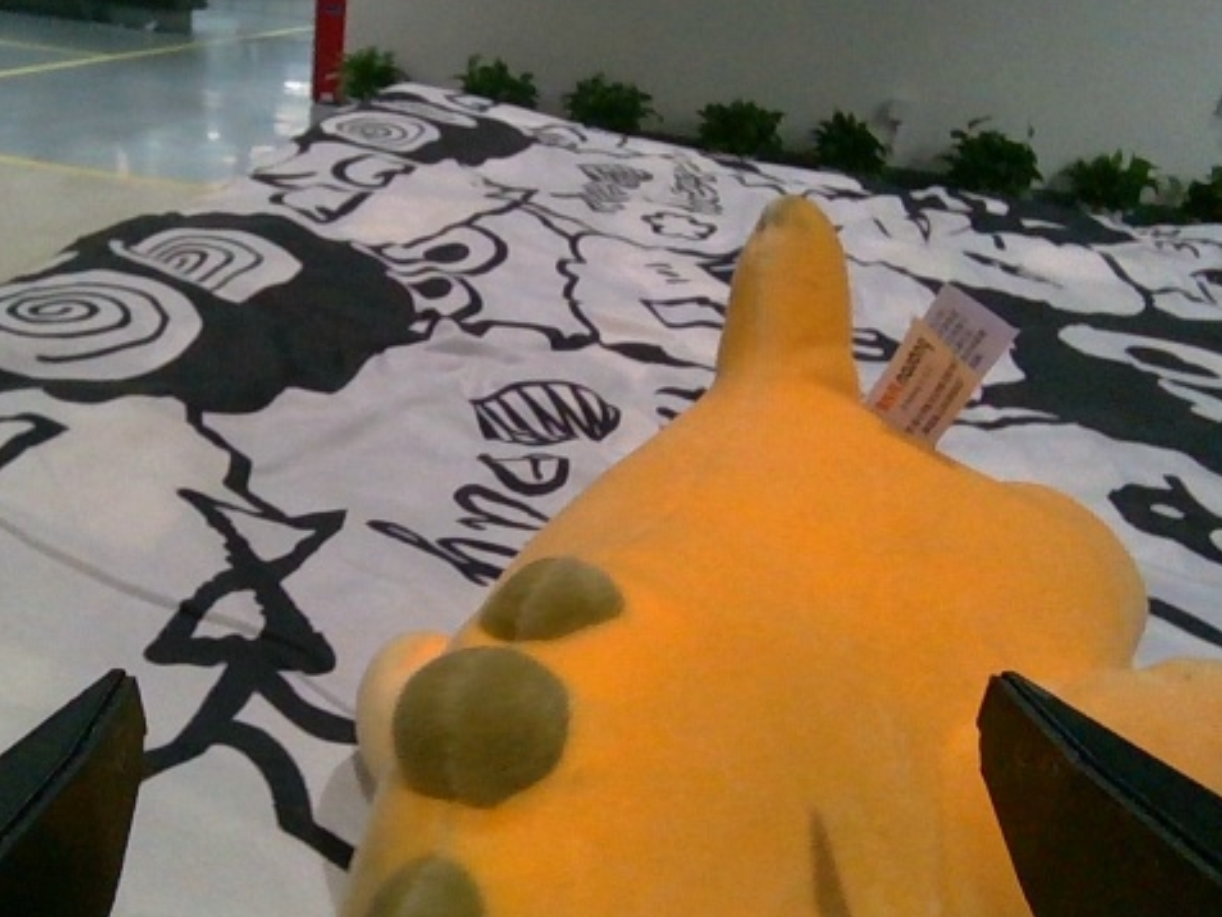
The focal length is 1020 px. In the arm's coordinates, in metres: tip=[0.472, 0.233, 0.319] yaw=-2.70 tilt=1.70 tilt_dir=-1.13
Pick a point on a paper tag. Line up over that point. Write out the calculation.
Paper tag: at (936, 359)
Going straight down, the gripper lands at: (527, 912)
Offset right in the image ≈ 0.105 m
Offset up in the image ≈ 0.152 m
Image right, in the arm's axes = (cos(yaw), sin(yaw)) = (cos(-2.70), sin(-2.70)) = (-0.904, -0.427)
Image up, in the arm's axes = (-sin(yaw), cos(yaw)) = (0.427, -0.904)
Move = offset right × image right + offset up × image up = 0.105 × (-0.904, -0.427) + 0.152 × (0.427, -0.904) = (-0.030, -0.182) m
New position = tip + move = (0.472, 0.233) + (-0.030, -0.182) = (0.442, 0.051) m
Distance to move = √((-0.030)² + (-0.182)²) = 0.184 m
Lined up before the move (within 0.02 m)? 0.184 ≥ 0.02, so no
